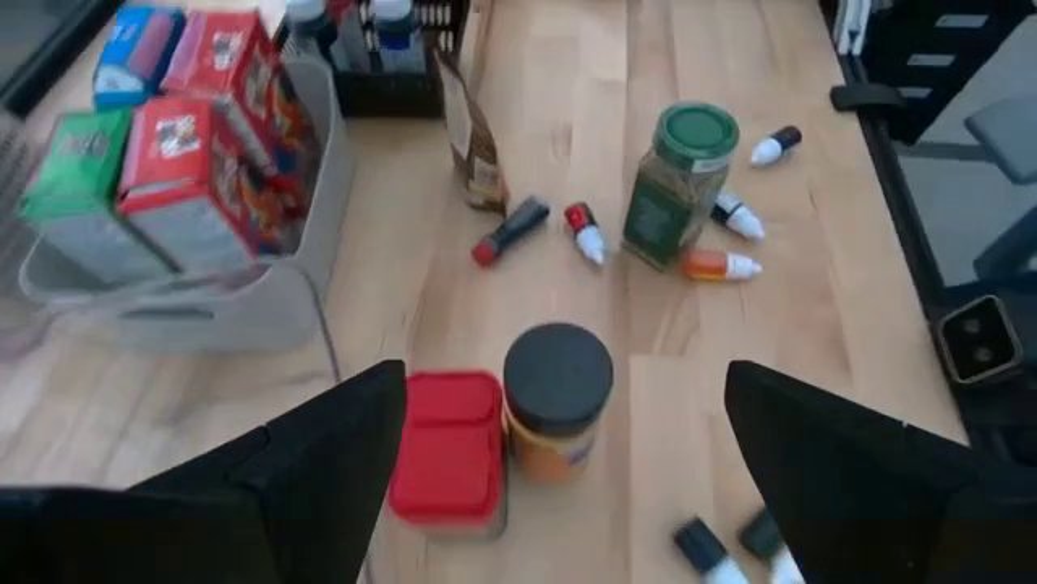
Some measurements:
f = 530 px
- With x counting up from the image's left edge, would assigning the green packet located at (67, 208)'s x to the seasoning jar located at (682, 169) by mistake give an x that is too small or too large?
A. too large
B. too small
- B
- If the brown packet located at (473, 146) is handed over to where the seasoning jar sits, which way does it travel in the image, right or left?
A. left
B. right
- B
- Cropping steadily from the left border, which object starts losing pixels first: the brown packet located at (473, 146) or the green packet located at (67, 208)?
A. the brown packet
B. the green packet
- B
